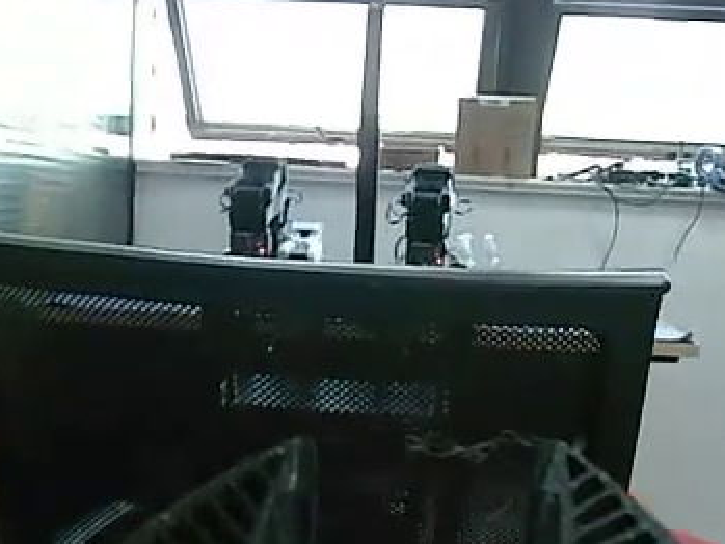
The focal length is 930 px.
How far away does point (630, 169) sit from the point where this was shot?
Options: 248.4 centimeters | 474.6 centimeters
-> 248.4 centimeters
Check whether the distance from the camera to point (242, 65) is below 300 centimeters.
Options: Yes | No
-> Yes
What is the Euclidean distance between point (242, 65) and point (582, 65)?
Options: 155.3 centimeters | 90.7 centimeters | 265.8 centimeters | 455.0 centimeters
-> 90.7 centimeters
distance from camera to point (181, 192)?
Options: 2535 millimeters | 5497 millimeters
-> 2535 millimeters
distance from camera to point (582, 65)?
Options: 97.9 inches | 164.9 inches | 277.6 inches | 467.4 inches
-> 97.9 inches
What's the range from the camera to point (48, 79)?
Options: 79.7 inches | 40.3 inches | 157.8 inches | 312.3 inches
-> 79.7 inches
